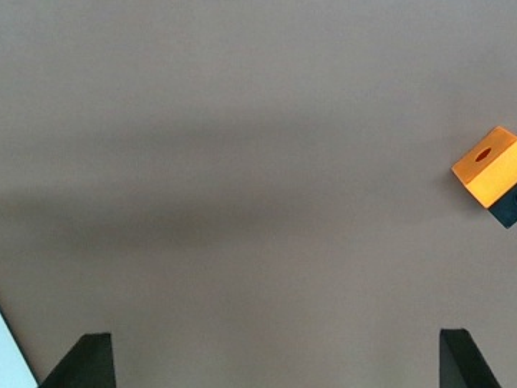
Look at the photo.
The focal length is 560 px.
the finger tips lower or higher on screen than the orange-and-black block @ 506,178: Lower.
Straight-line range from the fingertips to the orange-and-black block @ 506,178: 0.440 meters.
